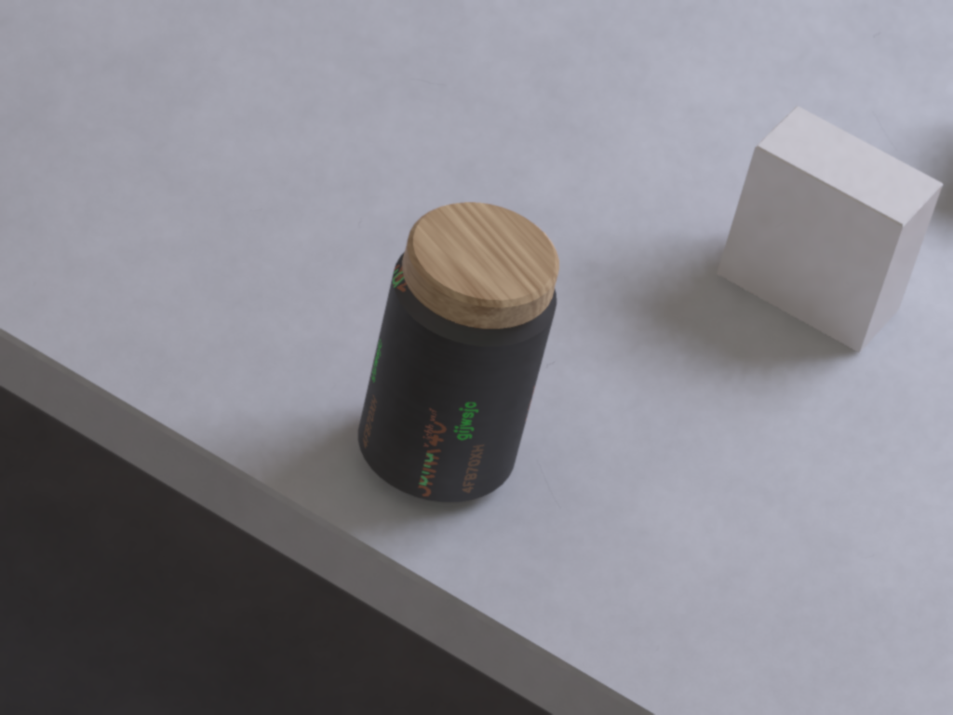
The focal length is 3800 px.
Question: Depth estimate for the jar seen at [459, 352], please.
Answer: ~4.8 ft

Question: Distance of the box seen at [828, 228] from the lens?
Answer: ~5.2 ft

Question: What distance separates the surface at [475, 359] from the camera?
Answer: ~4.8 ft

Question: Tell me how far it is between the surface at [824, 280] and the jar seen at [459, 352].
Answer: ~0.7 ft

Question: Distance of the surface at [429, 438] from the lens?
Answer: ~4.9 ft

